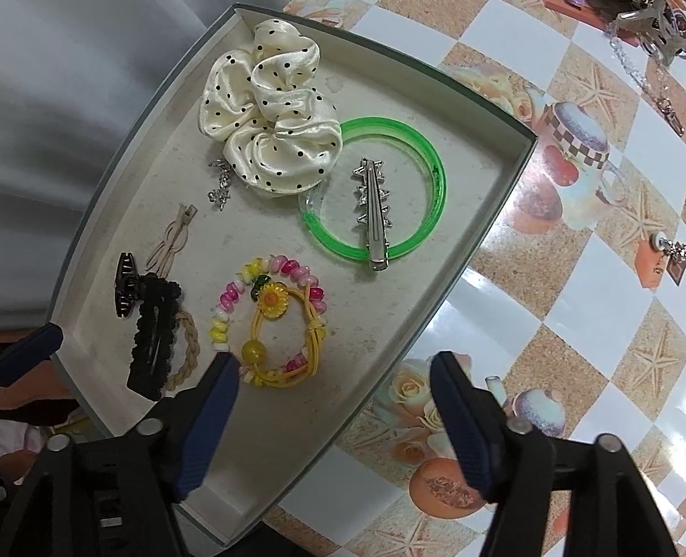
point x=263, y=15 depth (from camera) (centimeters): 16.9
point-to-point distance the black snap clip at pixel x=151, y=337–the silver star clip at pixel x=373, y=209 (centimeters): 15.6
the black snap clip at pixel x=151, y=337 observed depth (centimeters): 19.0
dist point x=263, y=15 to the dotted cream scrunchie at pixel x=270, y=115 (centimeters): 9.3
